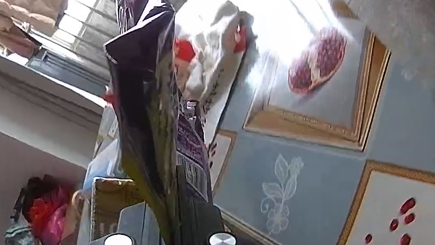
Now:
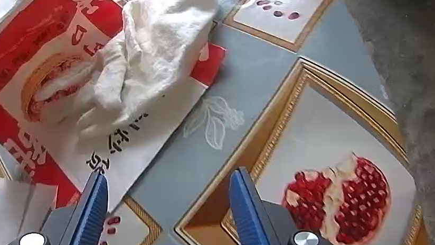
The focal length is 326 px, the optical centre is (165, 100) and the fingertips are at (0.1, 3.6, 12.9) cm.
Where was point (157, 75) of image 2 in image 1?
[215, 60]
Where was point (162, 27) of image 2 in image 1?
[210, 34]
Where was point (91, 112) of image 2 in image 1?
[189, 98]
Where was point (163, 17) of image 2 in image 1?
[209, 29]
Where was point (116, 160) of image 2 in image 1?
[208, 115]
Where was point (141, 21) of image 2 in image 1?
[203, 42]
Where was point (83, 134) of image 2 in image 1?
[188, 111]
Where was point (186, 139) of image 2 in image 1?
[240, 84]
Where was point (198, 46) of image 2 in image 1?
[231, 34]
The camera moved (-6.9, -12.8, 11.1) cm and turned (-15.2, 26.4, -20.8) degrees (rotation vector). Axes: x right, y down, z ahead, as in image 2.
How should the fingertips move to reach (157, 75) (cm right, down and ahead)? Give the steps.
Same point in image 1: (215, 60)
Lens distortion: small
With the camera's turn undone = (215, 60) rotated by (15.2, -26.4, 20.8) degrees = (92, -41)
Shift in y = -41 - 75 = -116 px
Pixels from centre = -41 - 100 = -141 px
Depth = (focal length · move down - pixels from centre · move ahead) / shift = (326 · (-12.8) - (-141) · 11.1) / (-116) = (-4172.8 - (-1565.1)) / (-116) = -2607.7 / (-116) = 22.5 cm
Right of the camera = (x - centre x) · depth / focal length = (157 - 165) · 22.5 / 326 = -0.6 cm
Down from the camera = (y - centre y) · depth / focal length = (75 - 100) · 22.5 / 326 = -1.7 cm
Offset = (right, down, depth) - fingertips = (-0.6, -1.7, 22.5) - (0.1, 3.6, 12.9) = (-0.7, -5.3, 9.6) cm
Between the fingers? no
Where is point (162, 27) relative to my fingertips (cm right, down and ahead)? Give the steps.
Same point in image 1: (210, 34)
Lens distortion: small
With the camera's turn undone = (210, 34) rotated by (15.2, -26.4, 20.8) degrees = (97, -72)
Shift in y = -72 - 27 = -99 px
Pixels from centre = -72 - 100 = -172 px
Depth = (focal length · move down - pixels from centre · move ahead) / shift = (326 · (-12.8) - (-172) · 11.1) / (-99) = (-4172.8 - (-1909.2)) / (-99) = -2263.6 / (-99) = 22.9 cm
Right of the camera = (x - centre x) · depth / focal length = (162 - 165) · 22.9 / 326 = -0.2 cm
Down from the camera = (y - centre y) · depth / focal length = (27 - 100) · 22.9 / 326 = -5.1 cm
Offset = (right, down, depth) - fingertips = (-0.2, -5.1, 22.9) - (0.1, 3.6, 12.9) = (-0.3, -8.7, 10.0) cm
Between the fingers? no
